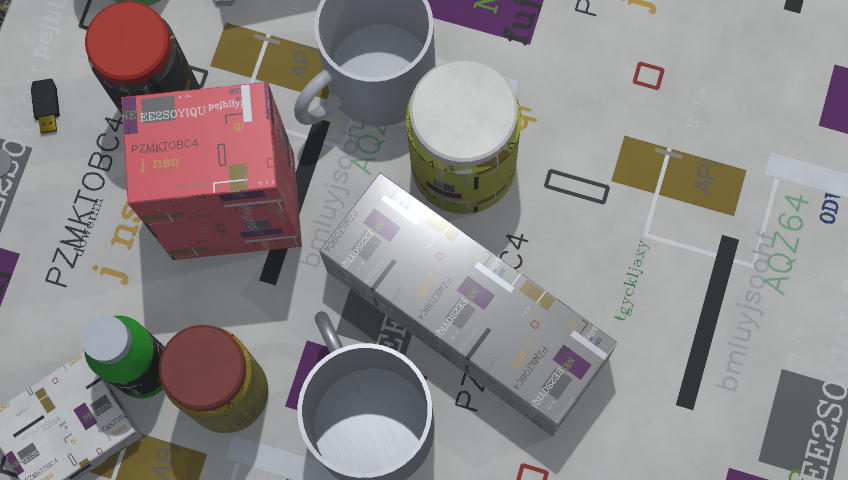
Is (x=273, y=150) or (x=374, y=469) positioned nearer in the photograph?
(x=273, y=150)

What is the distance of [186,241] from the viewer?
1.12 m

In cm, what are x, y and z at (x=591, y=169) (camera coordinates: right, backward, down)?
(12.4, -117.5, -5.2)

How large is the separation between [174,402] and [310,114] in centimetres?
23.8

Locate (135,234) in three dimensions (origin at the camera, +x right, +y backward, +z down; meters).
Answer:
(-0.214, -1.171, -0.004)

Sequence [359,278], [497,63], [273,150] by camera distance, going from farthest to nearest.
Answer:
1. [497,63]
2. [359,278]
3. [273,150]

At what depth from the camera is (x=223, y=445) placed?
1.13 metres

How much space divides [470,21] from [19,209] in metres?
0.37

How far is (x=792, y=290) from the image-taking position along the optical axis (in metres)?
1.15

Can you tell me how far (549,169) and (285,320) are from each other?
225mm

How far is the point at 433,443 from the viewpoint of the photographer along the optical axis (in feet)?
3.71

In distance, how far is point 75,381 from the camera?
44.00 inches

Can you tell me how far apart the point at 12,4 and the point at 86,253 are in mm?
208

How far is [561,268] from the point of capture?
1157mm

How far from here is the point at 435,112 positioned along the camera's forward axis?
41.30 inches

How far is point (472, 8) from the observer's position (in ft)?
3.96

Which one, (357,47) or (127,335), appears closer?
(127,335)
